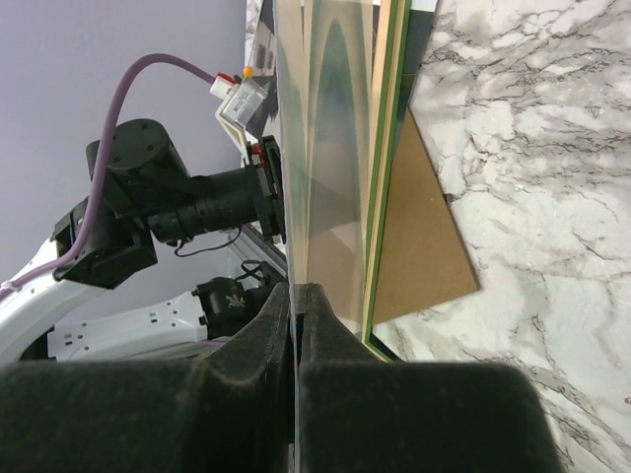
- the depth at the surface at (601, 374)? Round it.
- 25 cm
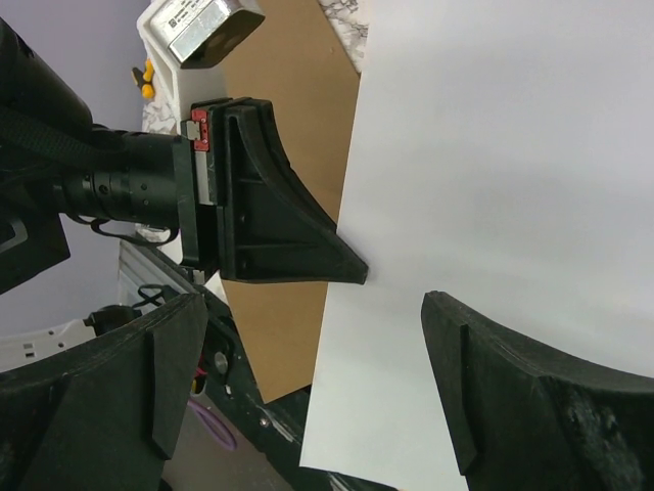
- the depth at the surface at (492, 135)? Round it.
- 22 cm
